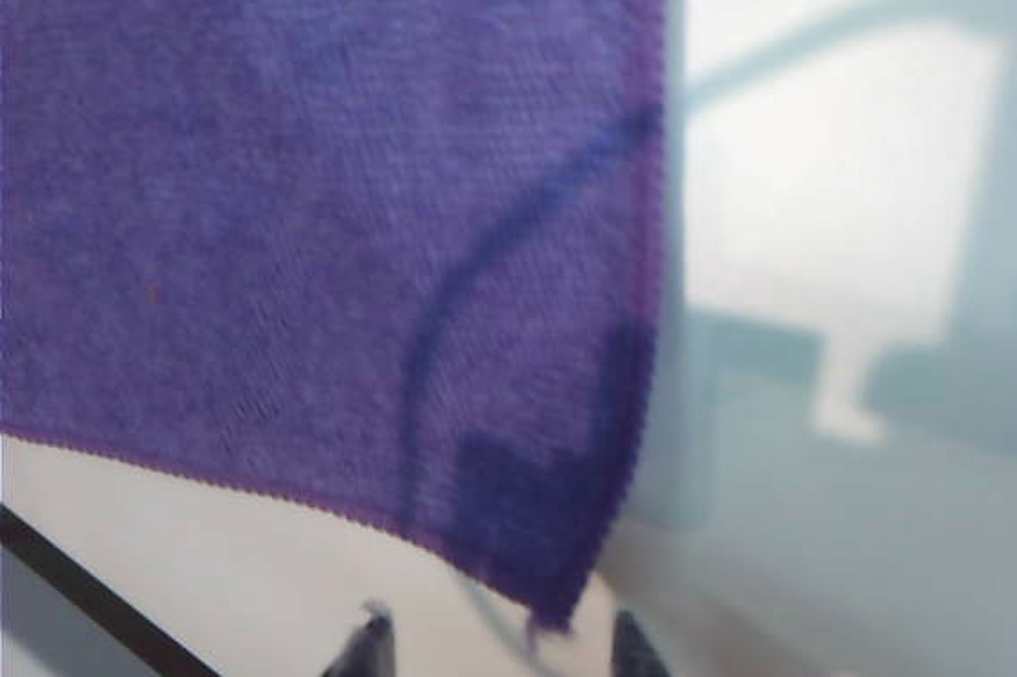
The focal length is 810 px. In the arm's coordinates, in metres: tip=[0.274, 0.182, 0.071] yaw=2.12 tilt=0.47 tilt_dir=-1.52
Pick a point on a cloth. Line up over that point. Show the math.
Cloth: at (332, 124)
Going straight down, the gripper lands at: (611, 490)
Gap right in the picture ≈ -0.045 m
Gap up in the picture ≈ 0.051 m
Picture right, in the arm's axes = (cos(yaw), sin(yaw)) = (cos(2.12), sin(2.12)) = (-0.522, 0.853)
Picture up, in the arm's axes = (-sin(yaw), cos(yaw)) = (-0.853, -0.522)
Move = gap right · picture right + gap up · picture up = -0.045 · (-0.522, 0.853) + 0.051 · (-0.853, -0.522) = (-0.020, -0.065) m
New position = tip + move = (0.274, 0.182) + (-0.020, -0.065) = (0.254, 0.117) m
Length of the move = √((-0.020)² + (-0.065)²) = 0.068 m
Lined up already (within 0.02 m)? 0.068 ≥ 0.02, so no
